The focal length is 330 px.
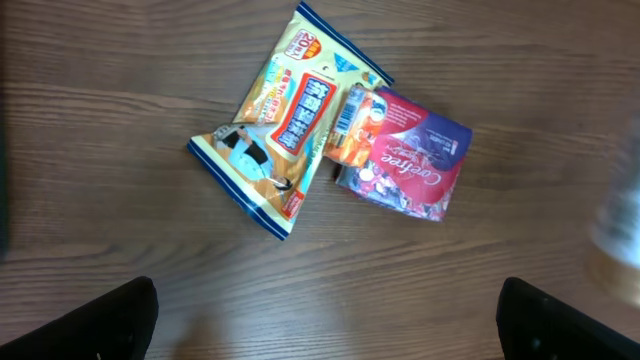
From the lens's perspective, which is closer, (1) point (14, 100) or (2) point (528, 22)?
(1) point (14, 100)

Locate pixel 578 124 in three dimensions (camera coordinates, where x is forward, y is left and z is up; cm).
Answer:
(48.5, -38.9, 8.5)

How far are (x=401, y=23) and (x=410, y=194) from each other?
0.709ft

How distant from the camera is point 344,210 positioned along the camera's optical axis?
40.7cm

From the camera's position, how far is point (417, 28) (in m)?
0.41

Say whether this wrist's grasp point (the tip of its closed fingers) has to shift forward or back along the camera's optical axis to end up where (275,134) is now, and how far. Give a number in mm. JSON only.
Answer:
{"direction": "forward", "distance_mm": 258}

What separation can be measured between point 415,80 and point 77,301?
466mm

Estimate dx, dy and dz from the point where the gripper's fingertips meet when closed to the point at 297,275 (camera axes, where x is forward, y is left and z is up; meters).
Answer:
(0.304, 0.028, -0.083)

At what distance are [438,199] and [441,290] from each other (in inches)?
6.11

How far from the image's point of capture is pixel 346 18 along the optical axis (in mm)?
388

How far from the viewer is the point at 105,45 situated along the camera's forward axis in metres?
0.33

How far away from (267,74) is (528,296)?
0.33 meters

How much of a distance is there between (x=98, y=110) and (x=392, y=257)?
14.97 inches

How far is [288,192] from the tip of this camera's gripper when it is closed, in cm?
24.0

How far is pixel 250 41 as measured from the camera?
1.189ft

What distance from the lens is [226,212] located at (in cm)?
37.3

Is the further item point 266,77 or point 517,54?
point 517,54

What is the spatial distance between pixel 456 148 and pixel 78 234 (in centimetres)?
42.4

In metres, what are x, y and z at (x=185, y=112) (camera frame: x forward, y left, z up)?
(0.353, 0.148, 0.074)

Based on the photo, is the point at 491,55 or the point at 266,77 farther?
the point at 491,55

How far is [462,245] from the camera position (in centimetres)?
45.3

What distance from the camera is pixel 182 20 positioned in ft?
1.13

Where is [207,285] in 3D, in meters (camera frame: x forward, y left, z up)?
(0.375, 0.132, -0.121)

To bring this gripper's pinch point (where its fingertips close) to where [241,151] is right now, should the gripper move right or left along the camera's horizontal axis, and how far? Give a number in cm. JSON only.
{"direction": "left", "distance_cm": 7.8}

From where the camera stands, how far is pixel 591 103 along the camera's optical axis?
488 millimetres
